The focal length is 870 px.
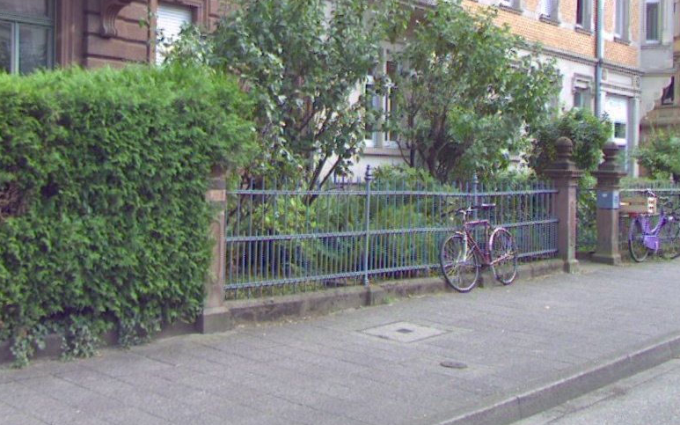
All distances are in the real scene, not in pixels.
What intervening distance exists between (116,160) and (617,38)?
26797 millimetres

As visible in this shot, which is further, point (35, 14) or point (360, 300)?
point (35, 14)

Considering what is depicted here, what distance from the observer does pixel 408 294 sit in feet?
32.5

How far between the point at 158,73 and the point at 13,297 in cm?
241

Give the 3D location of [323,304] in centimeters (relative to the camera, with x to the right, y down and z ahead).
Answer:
(-19, 87, 873)

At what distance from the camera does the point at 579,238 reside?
44.0 ft

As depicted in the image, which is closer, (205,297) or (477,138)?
(205,297)

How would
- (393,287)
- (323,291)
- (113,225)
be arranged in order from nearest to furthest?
(113,225) → (323,291) → (393,287)

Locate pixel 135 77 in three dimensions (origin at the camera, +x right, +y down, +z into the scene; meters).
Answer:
(-1.74, -1.10, 7.22)

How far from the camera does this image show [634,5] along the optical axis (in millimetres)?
31780

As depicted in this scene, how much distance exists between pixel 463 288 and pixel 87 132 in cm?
578

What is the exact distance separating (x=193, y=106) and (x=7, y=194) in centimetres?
182

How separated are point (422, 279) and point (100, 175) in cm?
476

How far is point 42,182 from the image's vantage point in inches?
237

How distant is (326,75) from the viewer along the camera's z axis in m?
10.5

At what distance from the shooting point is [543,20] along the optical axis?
26490 millimetres

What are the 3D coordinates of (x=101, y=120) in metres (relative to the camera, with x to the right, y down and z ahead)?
(-1.78, -0.66, 6.33)

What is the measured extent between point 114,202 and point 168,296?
3.19 ft

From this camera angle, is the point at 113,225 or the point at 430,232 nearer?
the point at 113,225

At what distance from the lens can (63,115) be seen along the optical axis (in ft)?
20.0

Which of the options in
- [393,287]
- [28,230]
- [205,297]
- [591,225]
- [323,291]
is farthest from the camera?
[591,225]

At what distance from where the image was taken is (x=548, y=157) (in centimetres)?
1625

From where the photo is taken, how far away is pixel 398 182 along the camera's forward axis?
11950 mm
